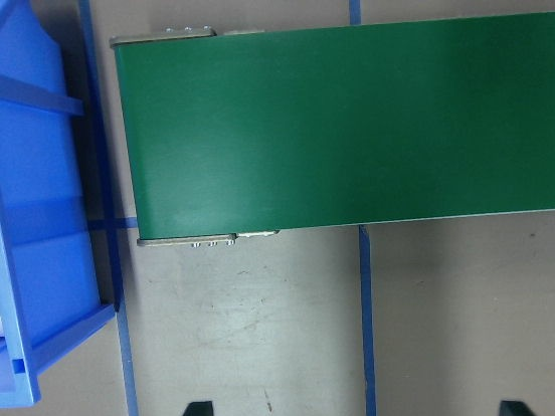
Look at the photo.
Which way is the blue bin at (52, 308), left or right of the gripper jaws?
left

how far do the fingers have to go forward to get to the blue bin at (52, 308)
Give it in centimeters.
roughly 20.7 cm

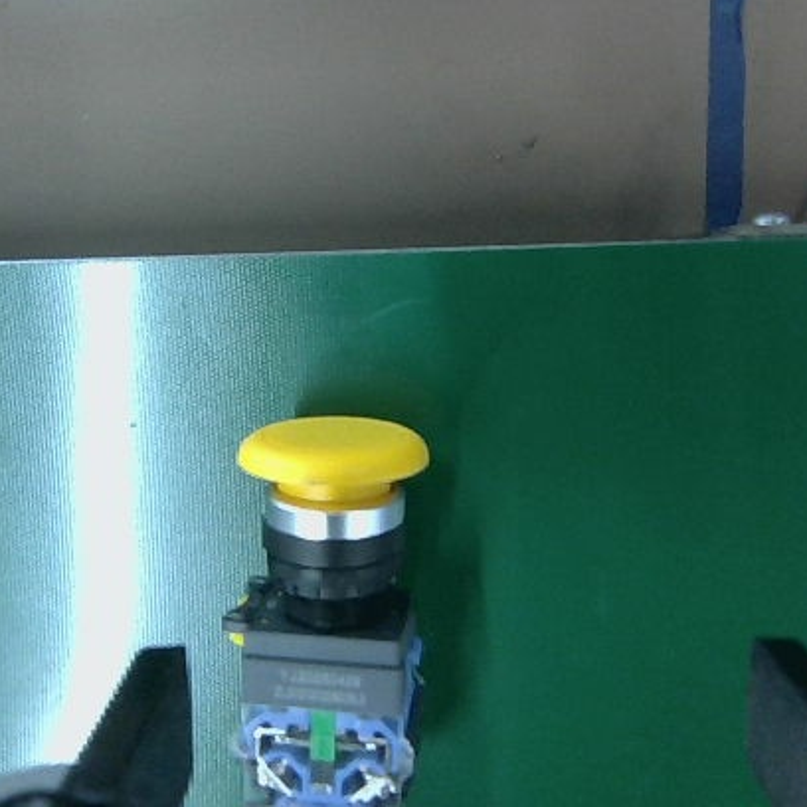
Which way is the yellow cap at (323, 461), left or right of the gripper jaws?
left

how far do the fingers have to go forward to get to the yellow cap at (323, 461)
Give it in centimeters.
roughly 3.2 cm

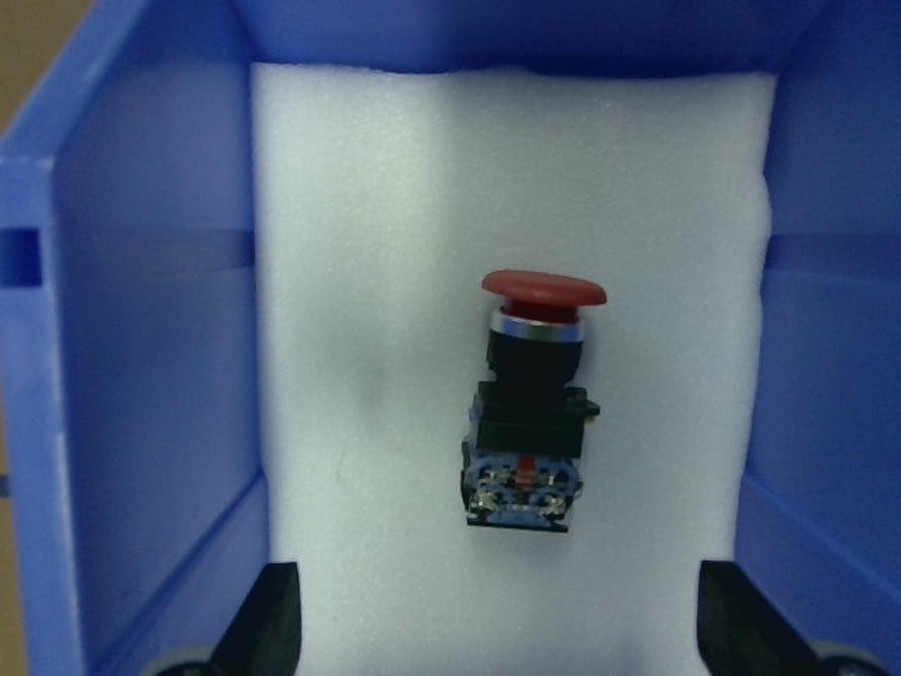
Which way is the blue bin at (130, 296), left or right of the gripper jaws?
left

